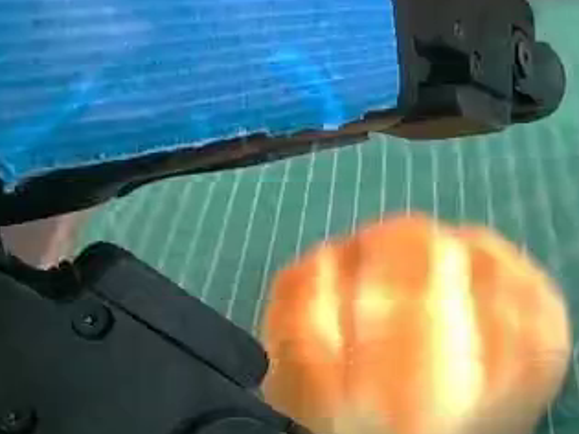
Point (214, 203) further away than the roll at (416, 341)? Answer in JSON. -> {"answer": true}
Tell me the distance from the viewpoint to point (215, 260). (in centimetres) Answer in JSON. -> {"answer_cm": 25.2}
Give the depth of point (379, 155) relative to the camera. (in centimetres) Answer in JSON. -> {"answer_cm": 27.9}
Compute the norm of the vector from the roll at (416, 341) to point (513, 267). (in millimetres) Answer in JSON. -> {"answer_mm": 35}
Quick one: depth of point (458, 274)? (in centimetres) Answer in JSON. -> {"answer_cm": 16.5}
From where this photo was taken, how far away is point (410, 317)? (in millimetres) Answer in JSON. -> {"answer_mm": 158}
